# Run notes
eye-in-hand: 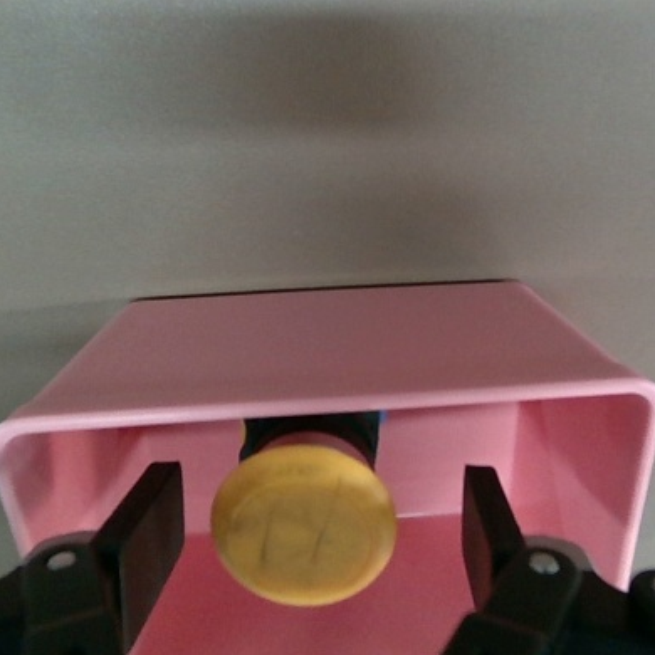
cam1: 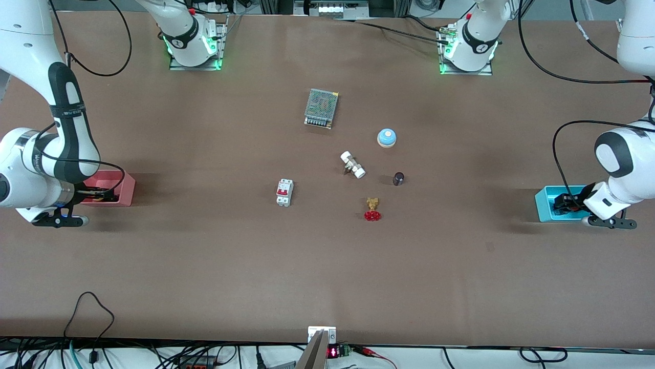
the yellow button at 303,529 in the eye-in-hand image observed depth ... 13.0 cm
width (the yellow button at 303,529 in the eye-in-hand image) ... 3.7 cm
